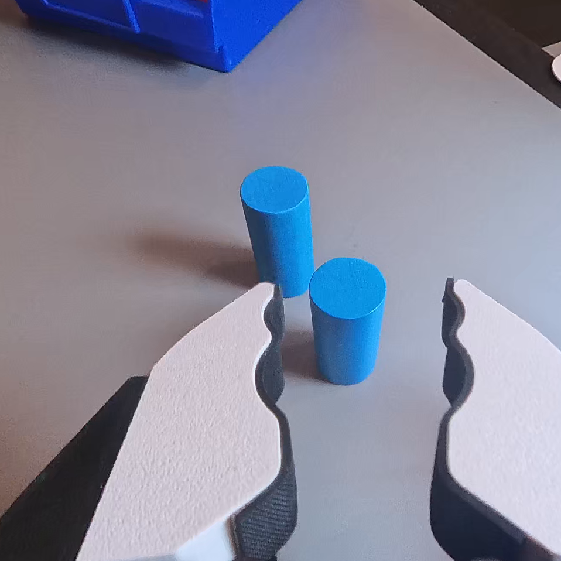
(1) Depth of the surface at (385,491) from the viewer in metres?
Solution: 0.187 meters
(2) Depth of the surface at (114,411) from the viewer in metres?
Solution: 0.089 meters
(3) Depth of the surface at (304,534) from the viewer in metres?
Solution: 0.181 meters
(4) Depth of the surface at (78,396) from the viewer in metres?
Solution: 0.230 meters
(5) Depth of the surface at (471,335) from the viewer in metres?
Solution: 0.097 meters
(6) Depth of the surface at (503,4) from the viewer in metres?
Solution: 0.422 meters
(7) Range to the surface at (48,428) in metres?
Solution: 0.222 meters
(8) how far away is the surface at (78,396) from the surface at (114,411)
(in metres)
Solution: 0.156 meters
